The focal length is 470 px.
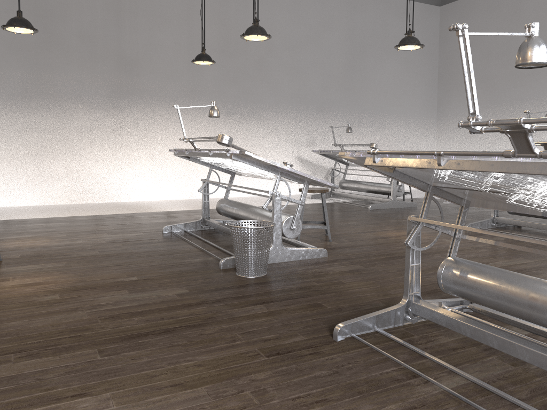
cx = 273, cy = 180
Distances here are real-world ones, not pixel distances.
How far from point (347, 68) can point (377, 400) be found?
909 cm

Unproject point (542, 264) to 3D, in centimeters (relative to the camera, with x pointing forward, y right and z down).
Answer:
(387, 221, 69)

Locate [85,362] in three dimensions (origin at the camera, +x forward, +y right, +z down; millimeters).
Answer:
(2034, -807, 783)

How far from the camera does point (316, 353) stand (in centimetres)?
214

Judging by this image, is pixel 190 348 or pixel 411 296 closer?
pixel 190 348

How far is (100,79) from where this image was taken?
7.87 metres

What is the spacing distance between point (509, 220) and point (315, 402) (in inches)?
180

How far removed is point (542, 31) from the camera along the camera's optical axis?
29.8ft

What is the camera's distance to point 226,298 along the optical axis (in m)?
2.92

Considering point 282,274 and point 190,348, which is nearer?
point 190,348

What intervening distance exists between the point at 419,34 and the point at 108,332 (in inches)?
414

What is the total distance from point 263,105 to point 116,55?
2.84 metres

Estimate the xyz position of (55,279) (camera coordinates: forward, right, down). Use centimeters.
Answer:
(330, -152, 69)

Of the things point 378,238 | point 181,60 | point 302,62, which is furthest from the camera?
point 302,62

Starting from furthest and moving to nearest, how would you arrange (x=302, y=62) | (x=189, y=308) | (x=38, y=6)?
1. (x=302, y=62)
2. (x=38, y=6)
3. (x=189, y=308)

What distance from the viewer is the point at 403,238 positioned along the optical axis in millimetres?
4933

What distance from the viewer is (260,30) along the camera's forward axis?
15.0 feet

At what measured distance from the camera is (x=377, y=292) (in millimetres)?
3077

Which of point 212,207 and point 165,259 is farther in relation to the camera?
point 212,207

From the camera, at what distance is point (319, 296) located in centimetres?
298

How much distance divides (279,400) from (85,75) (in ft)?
23.7

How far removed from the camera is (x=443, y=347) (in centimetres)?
221

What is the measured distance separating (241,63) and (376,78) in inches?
129
